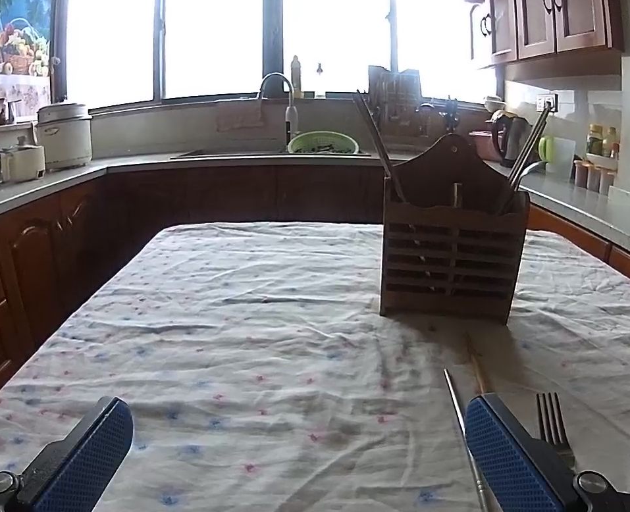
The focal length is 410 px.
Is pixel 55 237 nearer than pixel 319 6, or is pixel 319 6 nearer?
pixel 55 237

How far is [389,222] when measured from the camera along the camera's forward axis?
38.3cm

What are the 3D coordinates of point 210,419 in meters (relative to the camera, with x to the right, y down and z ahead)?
(-0.070, 0.111, 0.254)

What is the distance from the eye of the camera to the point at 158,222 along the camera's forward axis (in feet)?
5.144

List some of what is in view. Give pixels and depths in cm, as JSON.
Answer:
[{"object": "table", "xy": [249, 376], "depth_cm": 30.4}, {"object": "sink", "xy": [288, 139], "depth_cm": 187.8}, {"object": "wooden chopstick", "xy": [476, 366], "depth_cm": 31.4}, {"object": "metal chopstick", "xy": [484, 507], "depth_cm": 18.1}, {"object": "fork", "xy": [555, 428], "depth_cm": 23.5}, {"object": "wooden slatted utensil holder", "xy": [451, 257], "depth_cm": 38.4}]

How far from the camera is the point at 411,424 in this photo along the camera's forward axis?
0.835 feet

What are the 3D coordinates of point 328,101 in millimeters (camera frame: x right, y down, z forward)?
(71, -775, 1942)

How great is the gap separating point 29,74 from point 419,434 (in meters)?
2.477

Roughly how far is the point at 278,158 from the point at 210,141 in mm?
684

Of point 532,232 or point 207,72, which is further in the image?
point 207,72

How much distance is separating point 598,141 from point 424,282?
4.421 ft

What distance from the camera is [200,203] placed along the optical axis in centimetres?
154.7

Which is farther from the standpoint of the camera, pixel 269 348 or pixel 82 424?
pixel 269 348

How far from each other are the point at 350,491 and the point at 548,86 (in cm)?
203.6

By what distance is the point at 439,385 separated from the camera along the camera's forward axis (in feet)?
0.972

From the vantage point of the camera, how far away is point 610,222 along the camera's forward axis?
0.669 metres

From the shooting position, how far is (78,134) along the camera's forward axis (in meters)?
1.518

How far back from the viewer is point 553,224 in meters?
0.867
